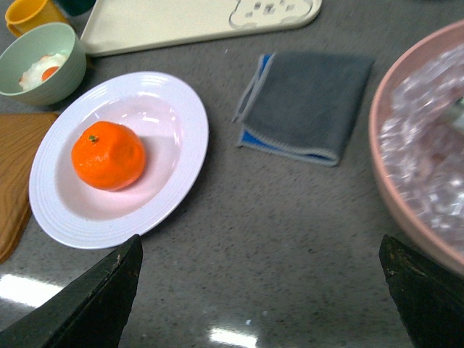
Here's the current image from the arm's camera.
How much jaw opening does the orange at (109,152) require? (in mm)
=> roughly 74 mm
